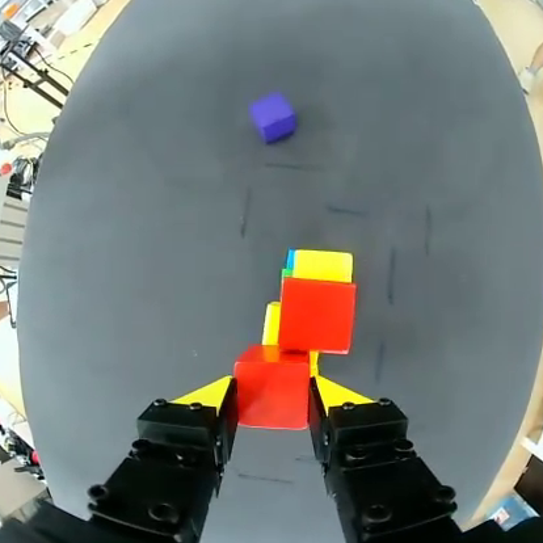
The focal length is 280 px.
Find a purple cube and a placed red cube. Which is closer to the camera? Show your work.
Purple cube: at (272, 114), depth: about 20.5 cm
Placed red cube: at (316, 307), depth: about 11.2 cm
Comparison: 11.2 < 20.5
Closer: placed red cube
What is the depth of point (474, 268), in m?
0.22
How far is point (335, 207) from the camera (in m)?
0.23
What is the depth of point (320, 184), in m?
0.23
